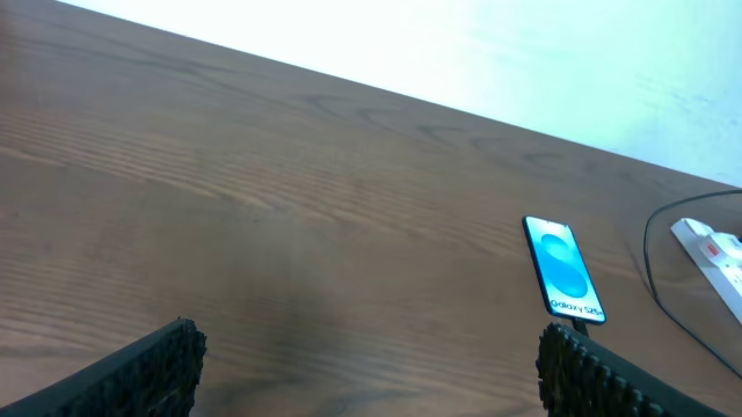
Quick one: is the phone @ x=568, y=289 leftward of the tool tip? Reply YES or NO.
NO

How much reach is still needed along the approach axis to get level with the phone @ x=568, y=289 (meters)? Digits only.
0.302

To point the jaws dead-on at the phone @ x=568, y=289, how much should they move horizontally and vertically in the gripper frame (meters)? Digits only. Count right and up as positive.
[0.241, -0.220]

